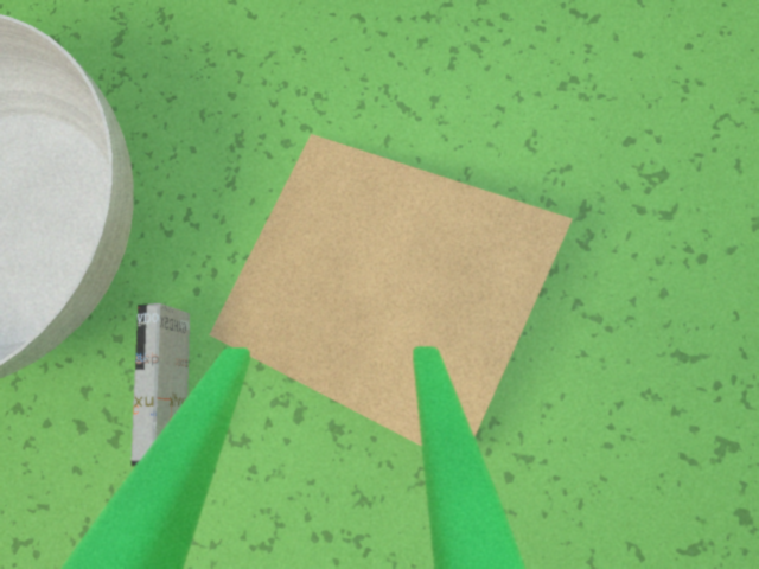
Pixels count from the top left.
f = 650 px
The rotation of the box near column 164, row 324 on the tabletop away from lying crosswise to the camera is 88 degrees.
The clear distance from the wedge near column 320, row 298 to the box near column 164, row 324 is 7 mm.
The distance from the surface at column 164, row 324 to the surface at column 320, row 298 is 53 mm.
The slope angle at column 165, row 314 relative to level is 89 degrees.
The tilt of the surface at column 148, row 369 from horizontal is 1 degree.
